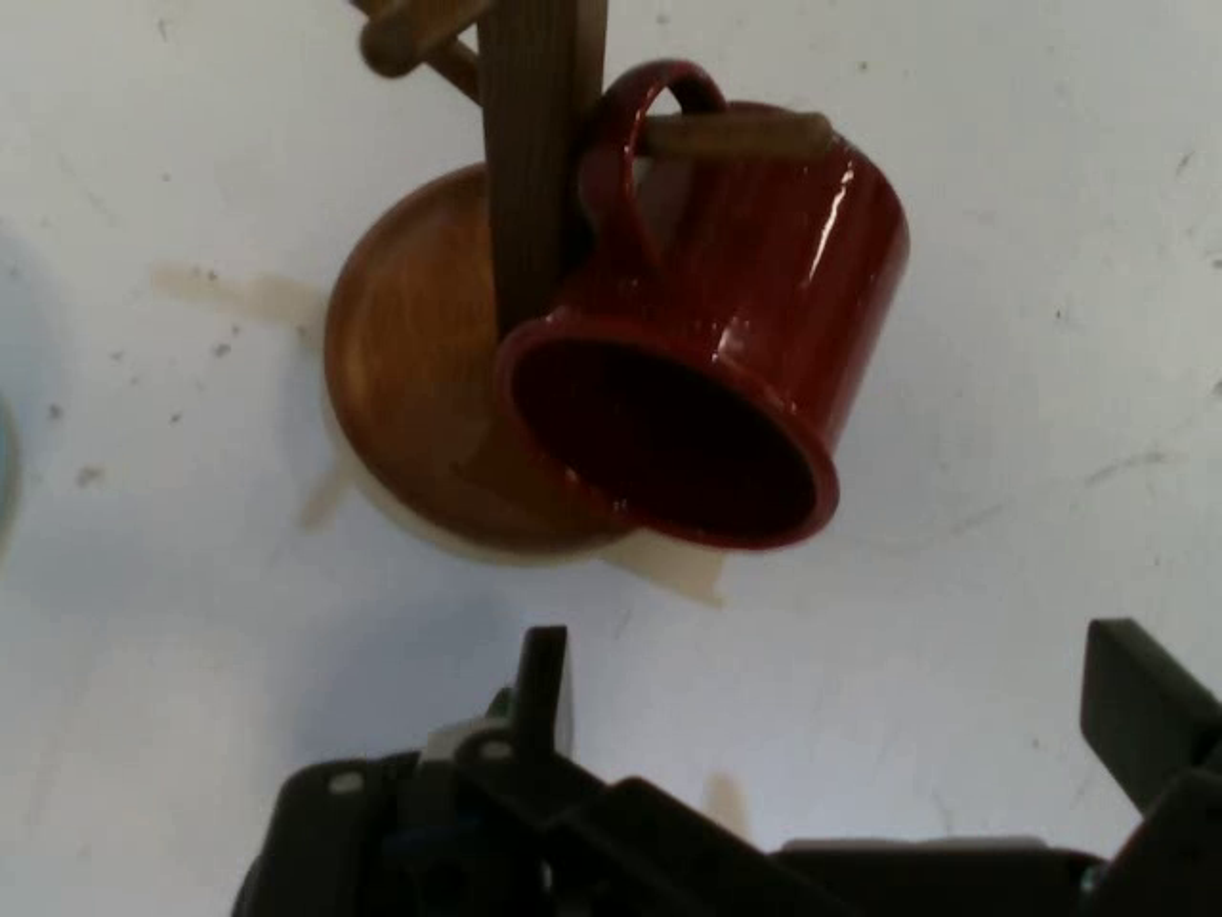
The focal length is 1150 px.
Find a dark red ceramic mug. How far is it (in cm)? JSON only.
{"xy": [684, 344], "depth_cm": 27.0}
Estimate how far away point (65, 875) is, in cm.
34.4
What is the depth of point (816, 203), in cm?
29.3
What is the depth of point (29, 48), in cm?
45.2
